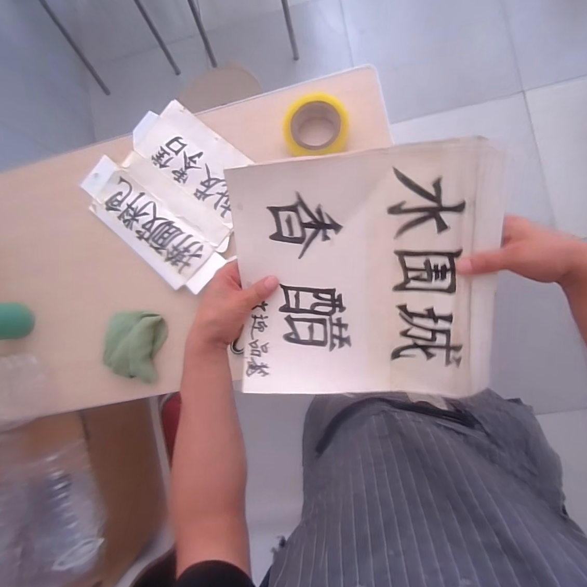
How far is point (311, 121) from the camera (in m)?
0.619
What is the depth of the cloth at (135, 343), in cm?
68.6
